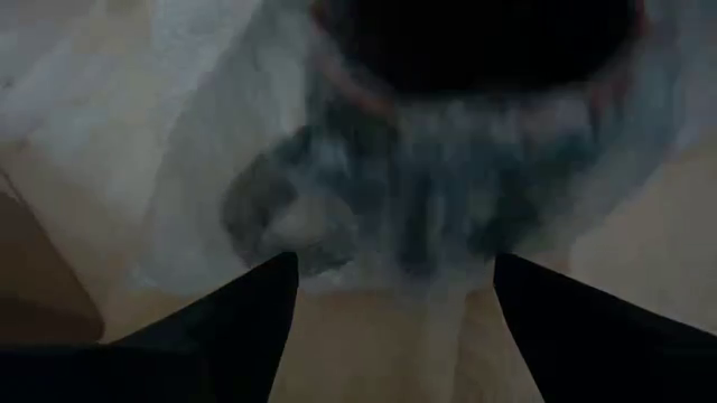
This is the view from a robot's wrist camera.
**Question:** The surface at 210,202 is less than 12cm from camera, true? Yes or no?
**Answer:** no

**Question:** How far from the camera would you say the surface at 160,300 is?
**Answer:** 18cm

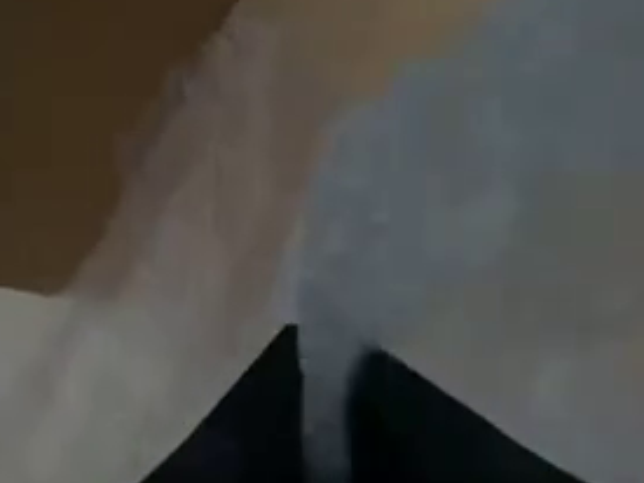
**Question:** The surface at 111,444 is less than 18cm from camera, true? Yes or no?
**Answer:** no

**Question:** How far from the camera would you say the surface at 125,390 is?
**Answer:** 31cm

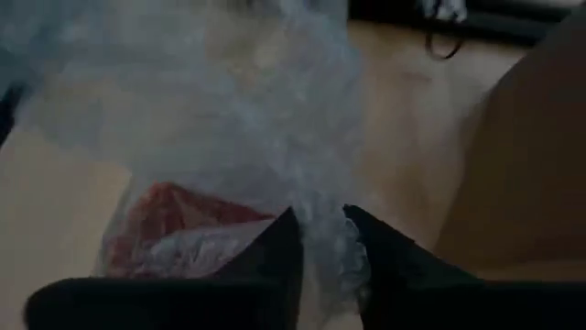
**Question:** The surface at 98,142 is less than 12cm from camera, true? Yes or no?
**Answer:** no

**Question:** How far from the camera would you say the surface at 187,149 is?
**Answer:** 27cm

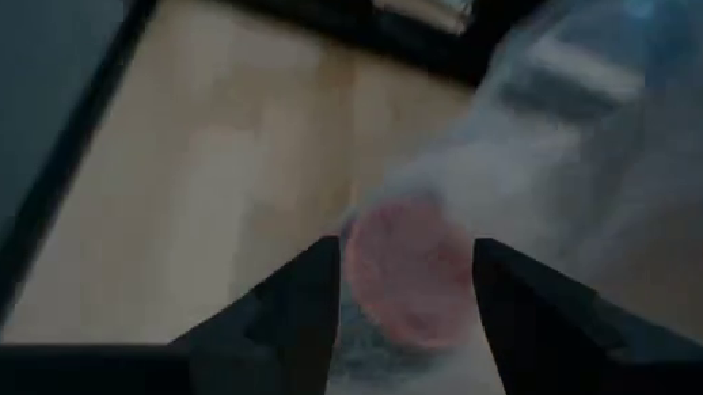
**Question:** The surface at 60,284 is less than 60cm from camera, true? Yes or no?
**Answer:** yes

**Question:** How far from the camera would you say the surface at 243,312 is?
**Answer:** 7cm

